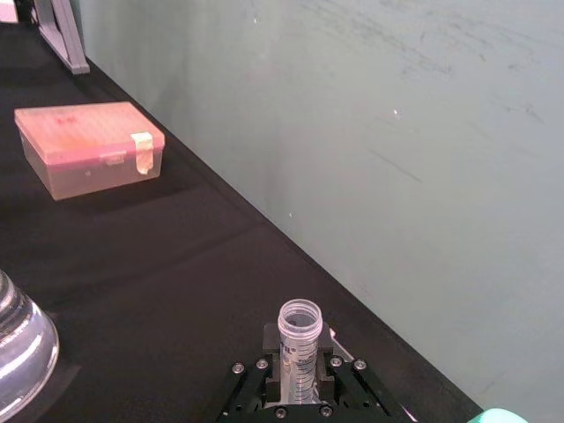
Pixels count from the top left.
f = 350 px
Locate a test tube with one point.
(x=300, y=338)
